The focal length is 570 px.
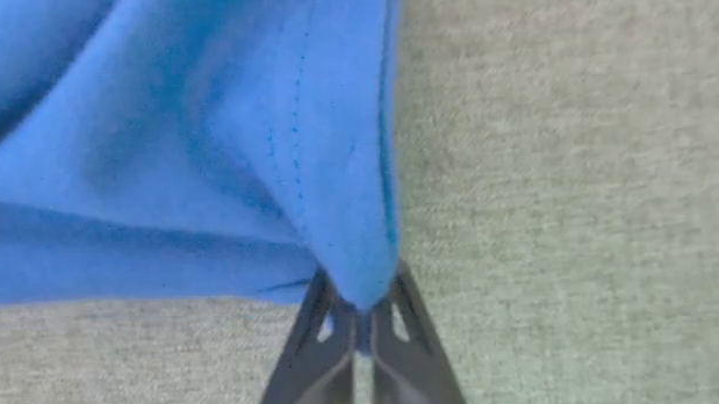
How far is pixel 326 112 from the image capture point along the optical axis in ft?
0.283

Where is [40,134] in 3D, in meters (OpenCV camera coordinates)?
(-0.050, -0.011, 0.091)

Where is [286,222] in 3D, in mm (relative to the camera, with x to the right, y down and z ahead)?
(-13, 4, 100)

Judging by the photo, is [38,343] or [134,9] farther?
[38,343]

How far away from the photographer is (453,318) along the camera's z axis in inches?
4.32

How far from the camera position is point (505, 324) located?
4.27 inches

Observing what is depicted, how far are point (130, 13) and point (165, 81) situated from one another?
0.43 inches

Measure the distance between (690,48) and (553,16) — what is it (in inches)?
1.01

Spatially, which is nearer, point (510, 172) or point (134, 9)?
point (134, 9)

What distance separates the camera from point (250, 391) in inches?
4.49

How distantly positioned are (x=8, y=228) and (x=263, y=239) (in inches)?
1.87

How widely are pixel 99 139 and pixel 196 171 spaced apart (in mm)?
16

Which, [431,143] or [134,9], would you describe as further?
[431,143]

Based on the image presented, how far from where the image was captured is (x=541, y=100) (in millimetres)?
108

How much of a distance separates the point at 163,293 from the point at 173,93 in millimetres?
39

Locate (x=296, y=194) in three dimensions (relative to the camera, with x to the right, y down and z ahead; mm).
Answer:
(-9, -1, 86)

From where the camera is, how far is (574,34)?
108 mm

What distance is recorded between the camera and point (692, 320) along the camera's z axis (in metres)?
0.104

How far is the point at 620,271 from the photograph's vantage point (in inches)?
4.16

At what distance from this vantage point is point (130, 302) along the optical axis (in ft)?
0.382

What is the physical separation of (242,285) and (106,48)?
0.152ft
